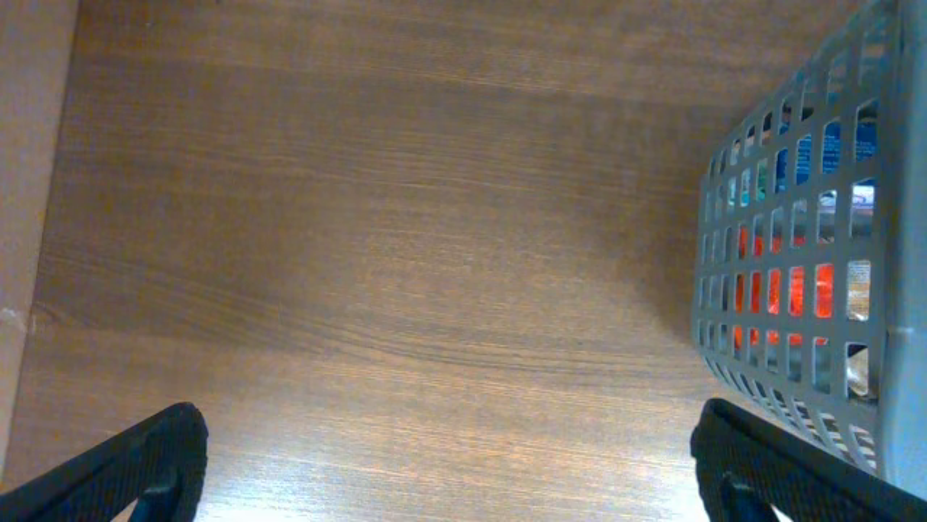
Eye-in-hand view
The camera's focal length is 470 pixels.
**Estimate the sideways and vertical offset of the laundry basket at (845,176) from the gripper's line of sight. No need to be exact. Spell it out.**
one hundred sixty-one millimetres right, eighteen millimetres up

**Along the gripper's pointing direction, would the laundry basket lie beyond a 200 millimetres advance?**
no

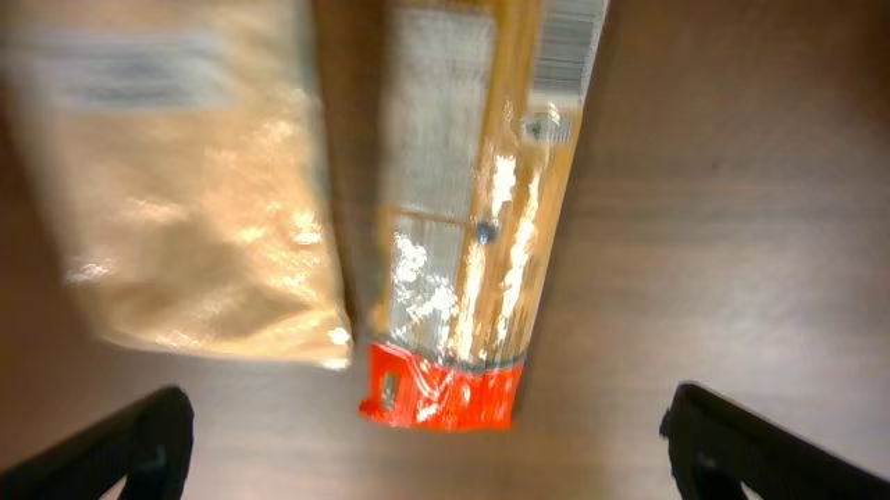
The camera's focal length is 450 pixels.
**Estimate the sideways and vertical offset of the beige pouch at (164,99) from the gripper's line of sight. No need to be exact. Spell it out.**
one hundred thirty-five millimetres left, forty-three millimetres up

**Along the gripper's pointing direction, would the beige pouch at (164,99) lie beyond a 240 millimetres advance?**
no

